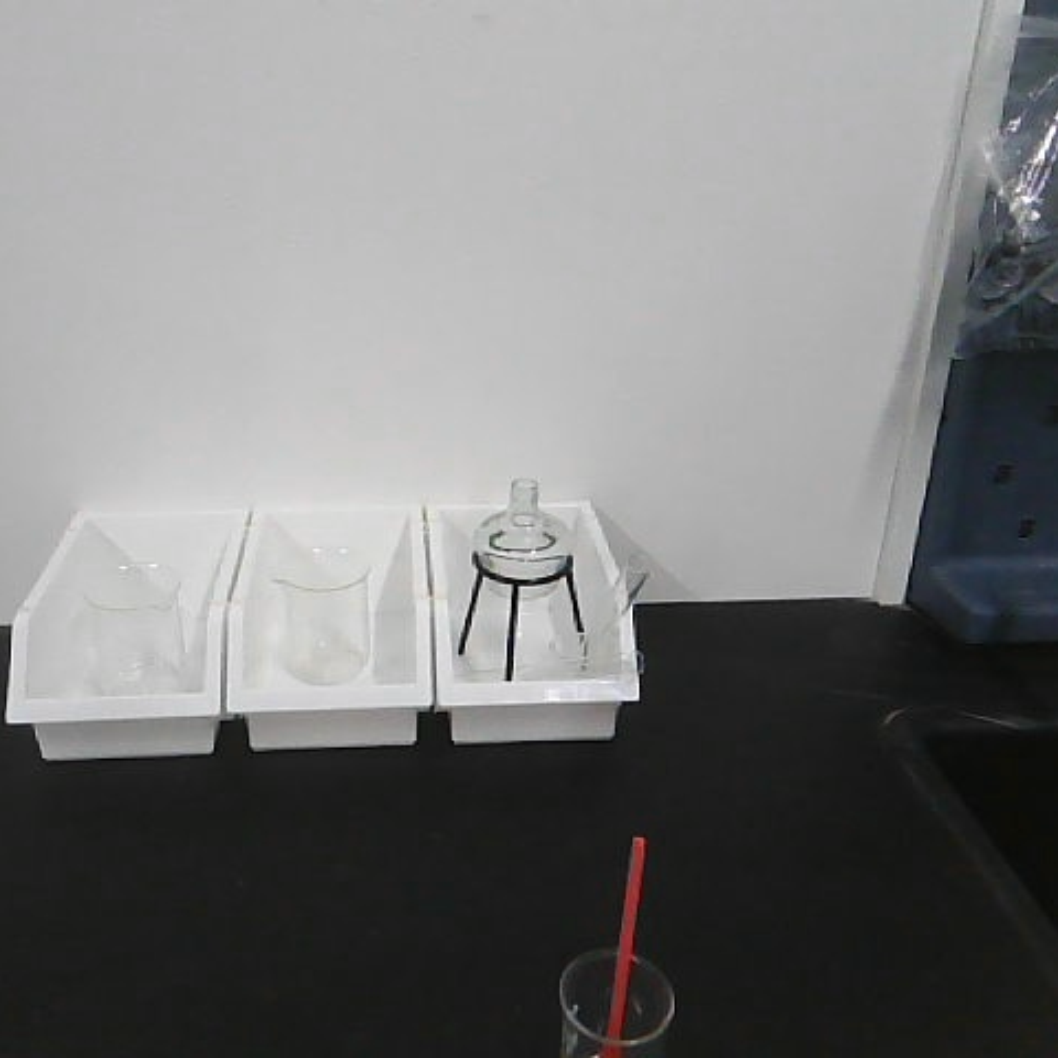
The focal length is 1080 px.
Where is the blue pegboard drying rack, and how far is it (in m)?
(1054, 397), 0.967 m
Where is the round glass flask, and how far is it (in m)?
(525, 554), 0.899 m
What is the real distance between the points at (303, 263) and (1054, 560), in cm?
74.9
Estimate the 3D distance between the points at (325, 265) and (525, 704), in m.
0.40
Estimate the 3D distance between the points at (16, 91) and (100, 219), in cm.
10.9
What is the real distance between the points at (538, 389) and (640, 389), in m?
0.09
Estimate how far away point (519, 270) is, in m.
0.92
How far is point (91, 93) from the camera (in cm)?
84.9
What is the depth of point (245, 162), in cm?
87.3
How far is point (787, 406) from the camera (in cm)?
98.9
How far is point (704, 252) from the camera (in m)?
0.93
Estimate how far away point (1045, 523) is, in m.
1.02
